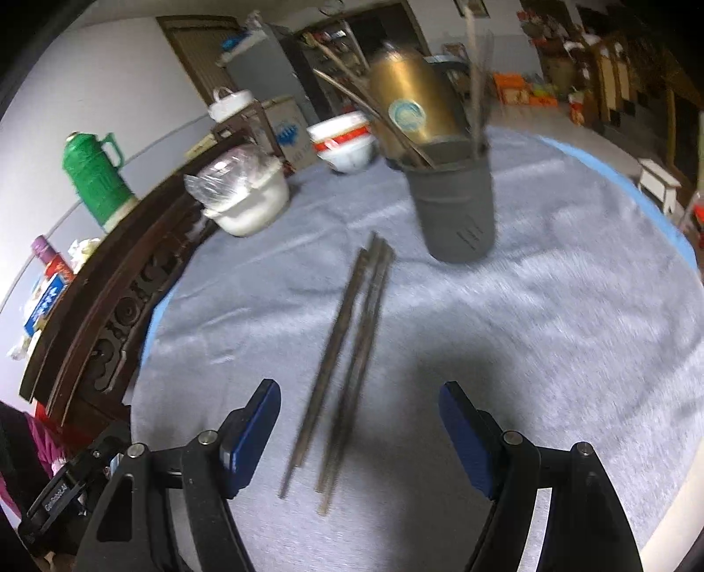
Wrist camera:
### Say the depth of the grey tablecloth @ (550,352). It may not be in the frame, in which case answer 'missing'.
Looks like 15.5cm.

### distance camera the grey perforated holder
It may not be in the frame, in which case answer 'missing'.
Close to 19.5cm.

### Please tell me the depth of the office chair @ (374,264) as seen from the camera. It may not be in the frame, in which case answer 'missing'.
missing

